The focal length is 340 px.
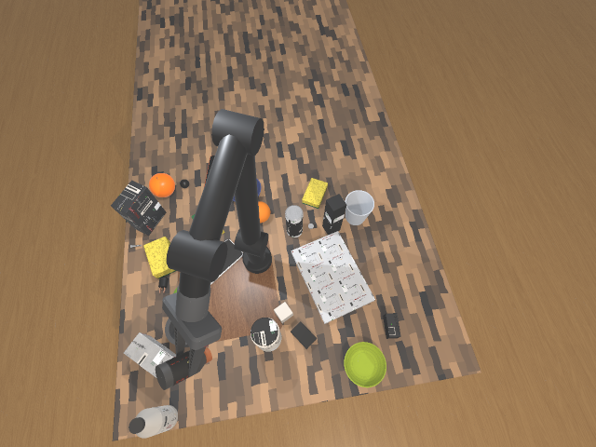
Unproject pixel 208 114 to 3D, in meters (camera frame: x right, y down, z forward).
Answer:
(-0.357, -0.435, 1.342)

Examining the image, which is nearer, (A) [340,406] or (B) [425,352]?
(B) [425,352]

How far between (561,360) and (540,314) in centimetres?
21.7

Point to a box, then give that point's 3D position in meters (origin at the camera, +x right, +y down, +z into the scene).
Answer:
[304, 335], at (0.017, 0.319, 0.958)

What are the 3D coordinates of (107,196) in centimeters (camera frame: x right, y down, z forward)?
(-111.5, -15.5, 197.7)

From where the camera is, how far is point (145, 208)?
1.040 meters

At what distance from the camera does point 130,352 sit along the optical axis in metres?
0.890

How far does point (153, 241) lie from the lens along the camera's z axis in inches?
41.82

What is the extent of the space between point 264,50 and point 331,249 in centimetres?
98.2

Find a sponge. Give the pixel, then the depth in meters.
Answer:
[315, 193], 1.151 meters

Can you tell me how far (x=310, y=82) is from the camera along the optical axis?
1414mm

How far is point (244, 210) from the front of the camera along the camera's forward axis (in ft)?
2.553

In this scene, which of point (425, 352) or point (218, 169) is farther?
point (425, 352)

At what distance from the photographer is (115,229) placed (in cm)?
188.7

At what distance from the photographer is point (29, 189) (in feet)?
6.565

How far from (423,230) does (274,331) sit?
0.602 m

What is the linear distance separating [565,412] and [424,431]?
2.107 feet

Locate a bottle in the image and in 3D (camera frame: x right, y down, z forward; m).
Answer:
[178, 369], at (-0.233, 0.284, 0.657)

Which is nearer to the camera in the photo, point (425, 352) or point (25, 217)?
point (425, 352)

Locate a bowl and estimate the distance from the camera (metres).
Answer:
(365, 364), 0.941 metres

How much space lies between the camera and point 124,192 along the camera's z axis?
99.7cm
